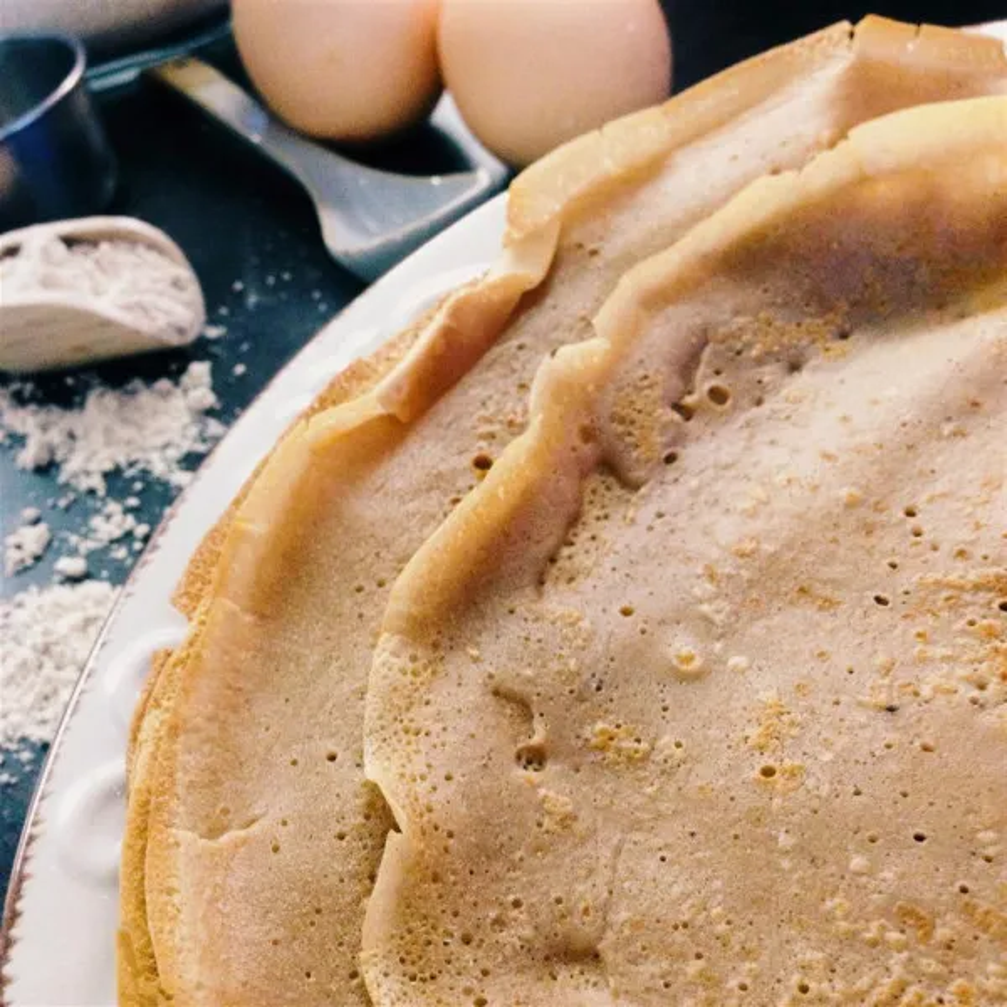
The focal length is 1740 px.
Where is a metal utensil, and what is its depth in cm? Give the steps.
Location: (344, 183)
Edges: (150, 73), (452, 220)
Span in the image = sqrt((452 - 150)**2 + (220 - 73)**2) = 336 px
Real span ~ 6.7 cm
Distance from the camera = focal length * real span / span in the image = 1740 * 6.7 / 336 = 34.7 cm
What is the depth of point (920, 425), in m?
0.25
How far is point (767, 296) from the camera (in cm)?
26.6
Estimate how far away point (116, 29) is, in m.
0.40
